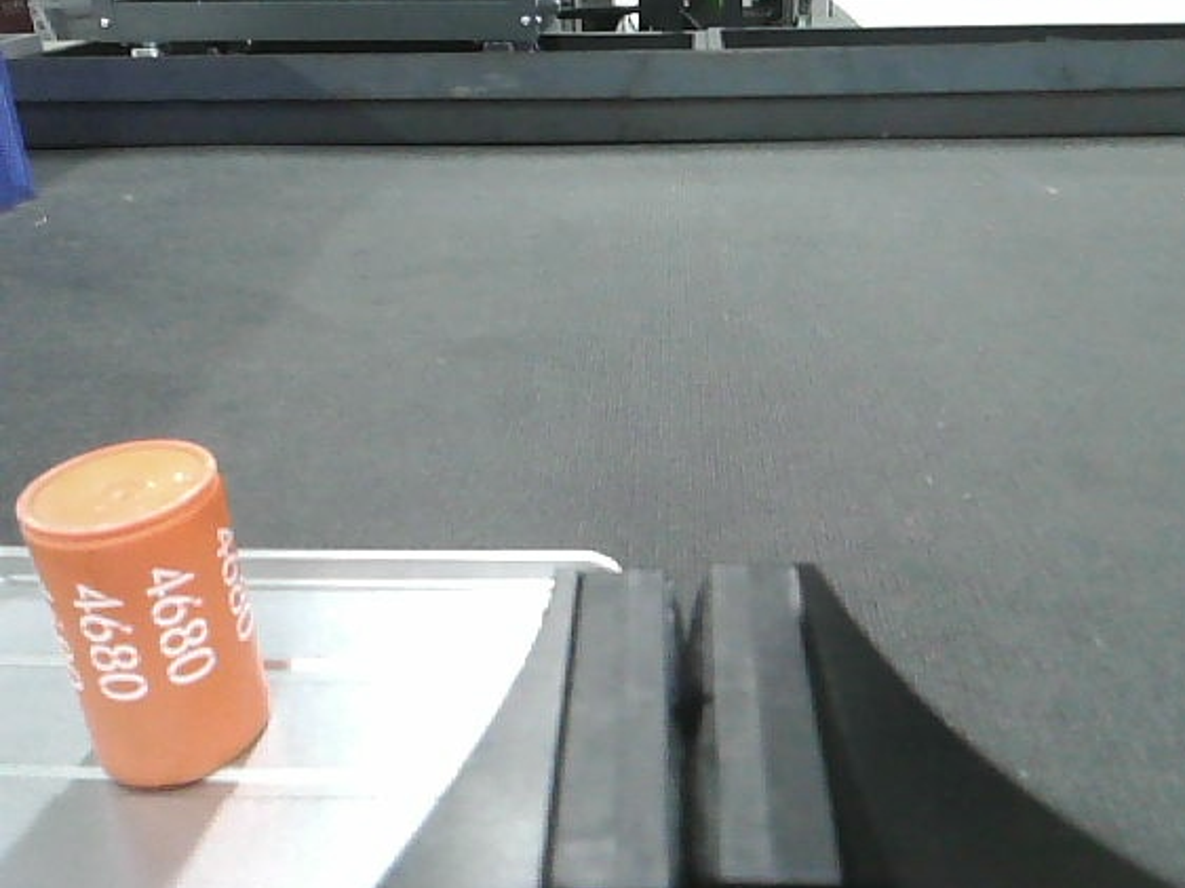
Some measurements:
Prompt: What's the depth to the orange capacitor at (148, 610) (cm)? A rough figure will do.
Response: 26 cm.

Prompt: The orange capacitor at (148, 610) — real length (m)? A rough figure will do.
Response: 0.09 m.

